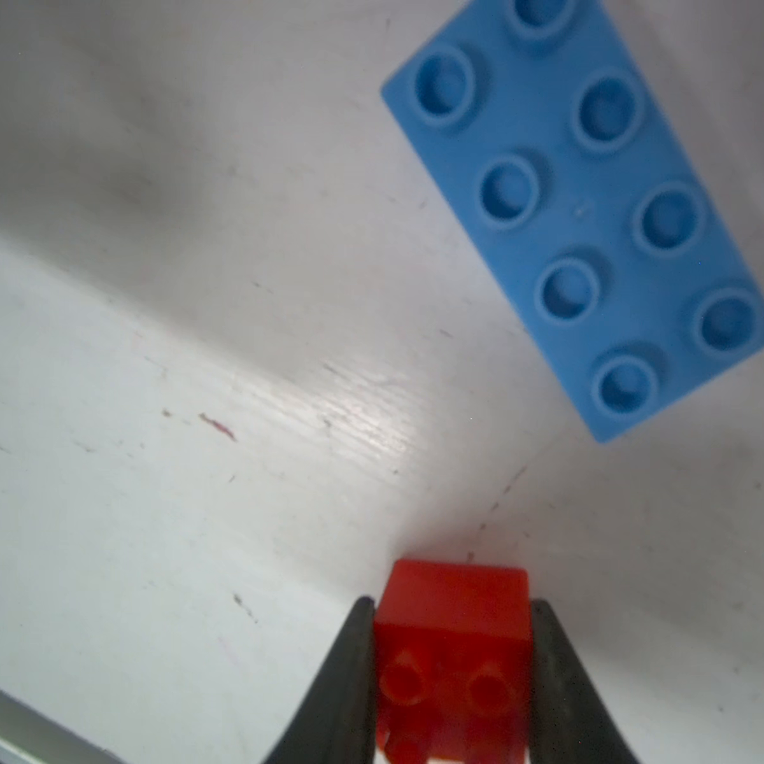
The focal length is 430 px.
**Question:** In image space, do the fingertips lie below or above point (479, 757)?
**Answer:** above

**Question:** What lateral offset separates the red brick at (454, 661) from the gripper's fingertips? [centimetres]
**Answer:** right 0.1

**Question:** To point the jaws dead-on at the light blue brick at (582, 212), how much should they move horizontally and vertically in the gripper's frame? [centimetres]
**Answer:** right 2.0, then up 8.0

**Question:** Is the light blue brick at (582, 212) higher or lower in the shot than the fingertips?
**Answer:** higher

